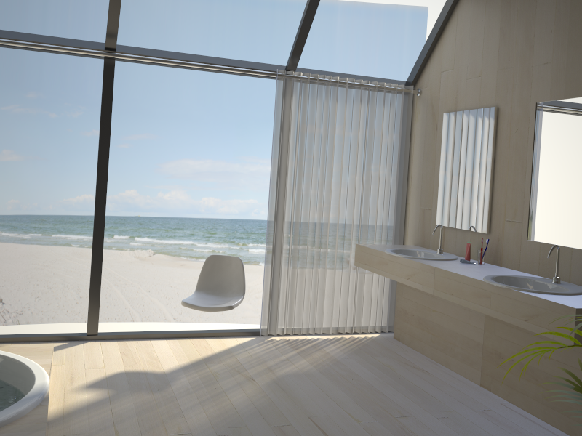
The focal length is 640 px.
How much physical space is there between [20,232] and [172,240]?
325 centimetres

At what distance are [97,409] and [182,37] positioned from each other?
12.5 meters

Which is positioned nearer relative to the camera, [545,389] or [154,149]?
[545,389]

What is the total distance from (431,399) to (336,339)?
1.38 metres

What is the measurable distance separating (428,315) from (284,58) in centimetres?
1127

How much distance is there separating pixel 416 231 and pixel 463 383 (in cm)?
144

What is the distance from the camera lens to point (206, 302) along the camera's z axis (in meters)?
4.49

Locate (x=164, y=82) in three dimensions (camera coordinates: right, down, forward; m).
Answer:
(-2.90, -3.12, 14.75)

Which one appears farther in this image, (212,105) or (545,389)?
(212,105)

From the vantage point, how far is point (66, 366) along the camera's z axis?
4148 mm

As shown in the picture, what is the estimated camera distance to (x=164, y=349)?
15.3 ft

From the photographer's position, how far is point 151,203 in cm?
1491

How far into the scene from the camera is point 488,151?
14.4 feet

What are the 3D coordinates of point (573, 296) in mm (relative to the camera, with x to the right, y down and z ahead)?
(1428, 395, 3239)

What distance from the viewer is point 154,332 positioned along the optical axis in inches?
195

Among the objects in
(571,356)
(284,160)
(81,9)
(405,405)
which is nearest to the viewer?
(571,356)

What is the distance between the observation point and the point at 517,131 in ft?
13.5

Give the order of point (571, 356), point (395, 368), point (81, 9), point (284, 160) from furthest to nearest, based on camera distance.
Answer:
point (81, 9), point (284, 160), point (395, 368), point (571, 356)

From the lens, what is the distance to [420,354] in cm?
492

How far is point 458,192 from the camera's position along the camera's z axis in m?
4.71

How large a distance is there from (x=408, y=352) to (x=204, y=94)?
11.1 meters

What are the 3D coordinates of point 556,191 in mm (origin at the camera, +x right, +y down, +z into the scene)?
(1579, -158, 3786)

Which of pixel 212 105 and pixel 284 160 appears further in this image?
pixel 212 105
